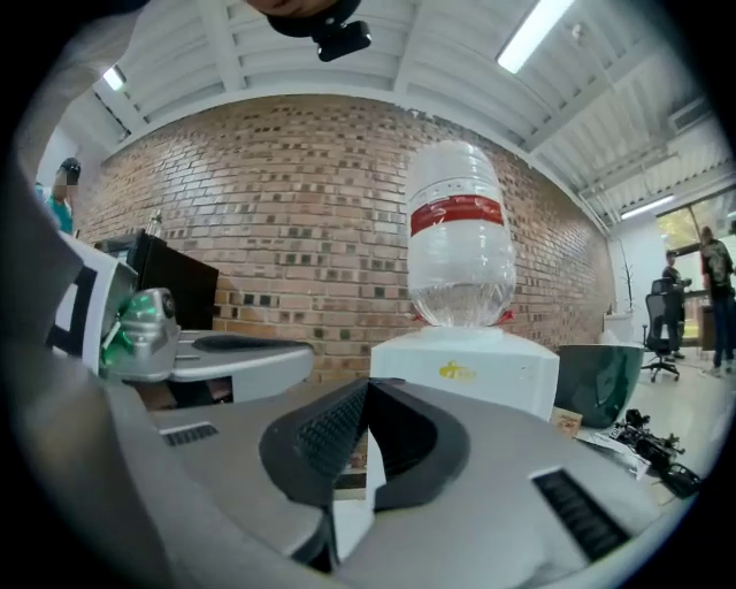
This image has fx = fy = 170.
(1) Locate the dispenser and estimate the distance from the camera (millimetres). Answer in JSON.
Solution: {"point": [465, 375], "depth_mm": 213}
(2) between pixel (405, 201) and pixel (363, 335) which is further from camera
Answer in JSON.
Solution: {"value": "pixel (405, 201)"}
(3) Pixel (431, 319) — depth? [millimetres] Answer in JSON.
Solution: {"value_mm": 346}
